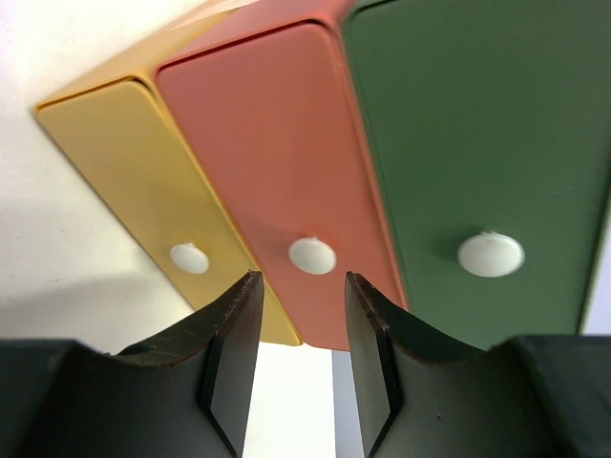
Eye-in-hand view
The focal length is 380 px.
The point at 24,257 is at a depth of 16.3 centimetres.
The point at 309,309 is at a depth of 20.8 centimetres.
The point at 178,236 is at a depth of 19.5 centimetres.
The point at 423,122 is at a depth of 11.6 centimetres.
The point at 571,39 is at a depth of 9.1 centimetres.
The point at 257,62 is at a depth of 11.6 centimetres.
